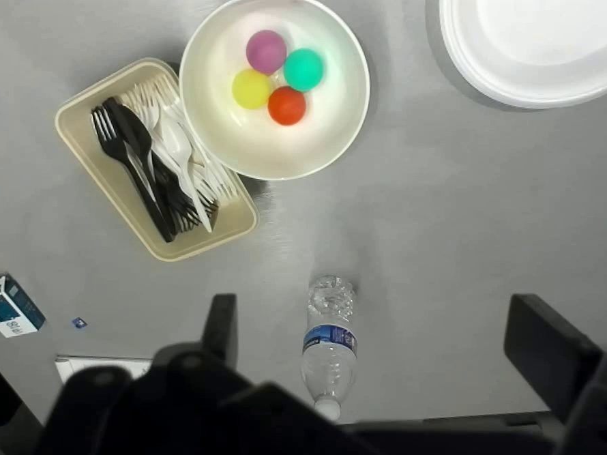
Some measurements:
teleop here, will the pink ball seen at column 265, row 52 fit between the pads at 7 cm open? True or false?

true

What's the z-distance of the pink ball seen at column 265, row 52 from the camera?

47.1 cm

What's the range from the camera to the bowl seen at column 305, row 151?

52.0 cm

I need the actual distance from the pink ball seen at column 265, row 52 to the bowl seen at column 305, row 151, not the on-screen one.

10.6 cm

